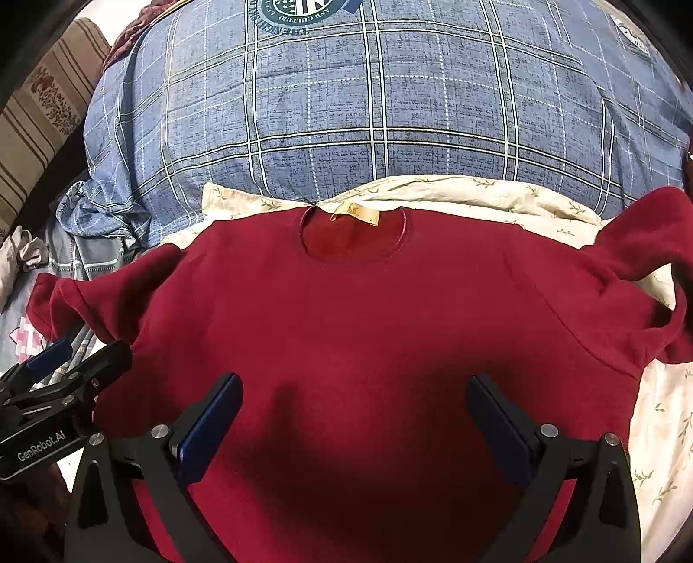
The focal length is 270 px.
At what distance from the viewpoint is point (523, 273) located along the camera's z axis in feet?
0.540

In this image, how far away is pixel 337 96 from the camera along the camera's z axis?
0.238 m

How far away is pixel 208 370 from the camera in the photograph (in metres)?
0.145

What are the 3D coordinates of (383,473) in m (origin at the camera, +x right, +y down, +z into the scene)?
(0.015, 0.080, 0.100)

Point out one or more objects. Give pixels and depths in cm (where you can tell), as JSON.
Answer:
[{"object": "dark red fleece sweatshirt", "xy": [355, 303], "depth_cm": 17.3}, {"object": "cream leaf-print sheet", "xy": [658, 415]}, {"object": "big blue plaid quilt", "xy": [367, 99], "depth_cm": 23.5}]

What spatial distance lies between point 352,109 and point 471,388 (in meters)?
0.288

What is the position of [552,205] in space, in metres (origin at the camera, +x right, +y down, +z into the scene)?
(0.245, -0.110, 0.243)

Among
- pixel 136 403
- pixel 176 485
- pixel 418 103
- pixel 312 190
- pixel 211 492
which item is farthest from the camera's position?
pixel 312 190

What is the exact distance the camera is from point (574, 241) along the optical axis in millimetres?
206

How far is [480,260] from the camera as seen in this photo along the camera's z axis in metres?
0.186

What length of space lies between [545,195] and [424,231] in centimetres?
18.5

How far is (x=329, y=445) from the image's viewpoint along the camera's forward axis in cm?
11.3

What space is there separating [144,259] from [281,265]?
0.145m

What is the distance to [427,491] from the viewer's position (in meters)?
0.090

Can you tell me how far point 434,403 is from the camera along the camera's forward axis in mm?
120

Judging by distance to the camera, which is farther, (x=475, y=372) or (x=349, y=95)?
(x=349, y=95)

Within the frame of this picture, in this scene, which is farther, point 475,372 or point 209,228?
point 209,228

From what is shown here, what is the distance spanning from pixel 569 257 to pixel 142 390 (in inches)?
13.25
